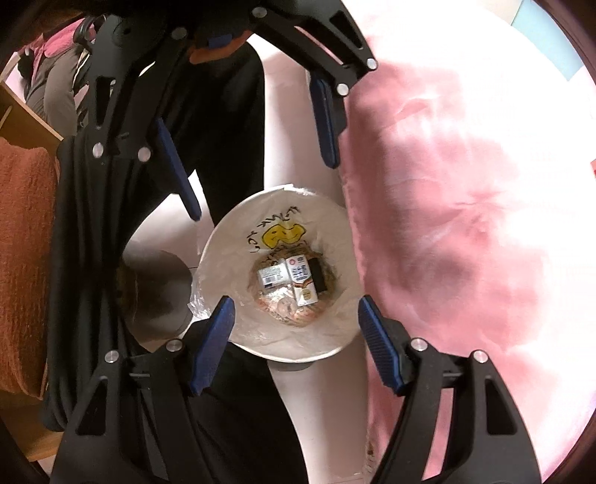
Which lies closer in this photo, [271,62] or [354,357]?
[354,357]

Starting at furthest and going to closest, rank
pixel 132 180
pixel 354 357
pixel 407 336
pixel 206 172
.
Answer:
pixel 354 357, pixel 206 172, pixel 132 180, pixel 407 336

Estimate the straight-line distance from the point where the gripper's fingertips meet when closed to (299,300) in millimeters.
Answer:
391

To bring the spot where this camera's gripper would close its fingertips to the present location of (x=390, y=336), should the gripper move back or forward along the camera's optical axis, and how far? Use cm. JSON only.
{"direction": "back", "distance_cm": 4.8}

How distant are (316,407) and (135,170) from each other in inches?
25.53

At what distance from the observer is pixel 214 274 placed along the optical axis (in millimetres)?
327

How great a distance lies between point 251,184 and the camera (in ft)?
1.339

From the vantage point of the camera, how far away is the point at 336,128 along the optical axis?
0.374 feet

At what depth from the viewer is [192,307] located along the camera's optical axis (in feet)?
0.870

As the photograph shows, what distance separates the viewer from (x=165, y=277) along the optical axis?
469mm

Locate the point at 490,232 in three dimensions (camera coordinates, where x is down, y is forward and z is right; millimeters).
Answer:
(-6, 79, 93)

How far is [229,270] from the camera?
1.258 ft

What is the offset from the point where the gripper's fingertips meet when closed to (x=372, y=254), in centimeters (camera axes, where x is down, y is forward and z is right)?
(-2.9, 3.9, 5.8)

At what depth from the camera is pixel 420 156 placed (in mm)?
109

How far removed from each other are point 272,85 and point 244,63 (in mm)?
630

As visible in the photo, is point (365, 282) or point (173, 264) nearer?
point (365, 282)

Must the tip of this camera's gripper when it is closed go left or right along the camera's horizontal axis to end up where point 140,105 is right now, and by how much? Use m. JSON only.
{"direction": "left", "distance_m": 0.071}

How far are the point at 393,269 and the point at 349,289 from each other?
9.12 inches

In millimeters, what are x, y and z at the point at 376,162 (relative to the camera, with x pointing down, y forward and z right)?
(-56, 144, 56)

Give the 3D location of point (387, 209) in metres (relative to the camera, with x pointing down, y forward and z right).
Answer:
(-0.023, 0.140, 0.060)

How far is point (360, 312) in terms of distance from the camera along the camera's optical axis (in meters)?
0.114

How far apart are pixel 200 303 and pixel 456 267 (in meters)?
0.281

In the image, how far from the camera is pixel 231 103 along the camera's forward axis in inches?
10.28

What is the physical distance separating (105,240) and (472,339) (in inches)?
13.70

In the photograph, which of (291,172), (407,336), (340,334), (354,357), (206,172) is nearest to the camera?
(407,336)

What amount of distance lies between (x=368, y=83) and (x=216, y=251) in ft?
0.969

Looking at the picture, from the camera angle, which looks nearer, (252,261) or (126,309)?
(126,309)
